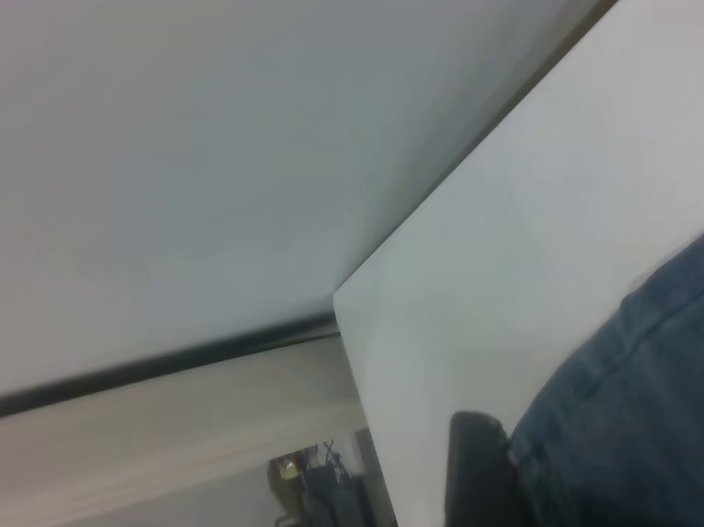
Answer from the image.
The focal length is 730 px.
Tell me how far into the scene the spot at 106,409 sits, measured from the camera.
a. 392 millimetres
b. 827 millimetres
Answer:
b
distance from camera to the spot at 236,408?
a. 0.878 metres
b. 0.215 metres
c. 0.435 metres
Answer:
a
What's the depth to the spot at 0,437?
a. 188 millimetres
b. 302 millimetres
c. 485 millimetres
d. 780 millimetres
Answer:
d
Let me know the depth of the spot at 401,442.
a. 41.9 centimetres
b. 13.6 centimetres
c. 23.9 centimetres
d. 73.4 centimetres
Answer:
d
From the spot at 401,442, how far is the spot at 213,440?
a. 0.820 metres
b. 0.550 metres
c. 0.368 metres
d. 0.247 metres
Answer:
d
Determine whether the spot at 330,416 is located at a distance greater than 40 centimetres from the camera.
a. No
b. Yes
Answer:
b
